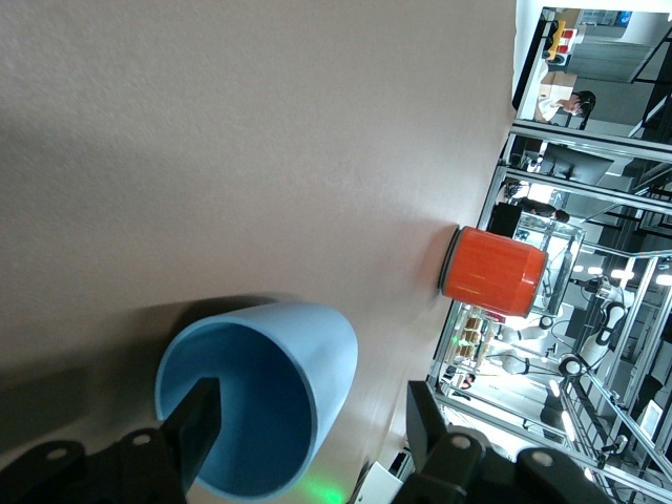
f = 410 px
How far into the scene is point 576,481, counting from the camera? It's about 0.093 metres away.
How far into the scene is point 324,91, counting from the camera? It's about 0.239 metres away.
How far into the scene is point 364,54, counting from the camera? It's about 0.271 metres away.
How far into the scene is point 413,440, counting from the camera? It's about 0.139 metres away.
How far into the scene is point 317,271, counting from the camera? It's about 0.308 metres away.
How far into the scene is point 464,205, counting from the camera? It's about 0.983 metres away.
